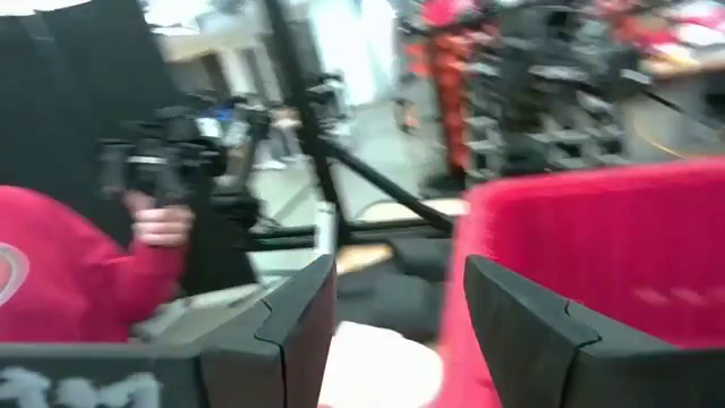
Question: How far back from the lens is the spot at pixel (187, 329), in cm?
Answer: 203.0 cm

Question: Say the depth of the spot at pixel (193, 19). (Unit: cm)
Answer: 452.6 cm

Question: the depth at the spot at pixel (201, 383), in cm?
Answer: 3.6 cm

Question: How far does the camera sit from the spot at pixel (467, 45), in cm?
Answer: 208.2 cm

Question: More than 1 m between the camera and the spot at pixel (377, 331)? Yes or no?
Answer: no

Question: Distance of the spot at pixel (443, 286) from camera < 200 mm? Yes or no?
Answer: no

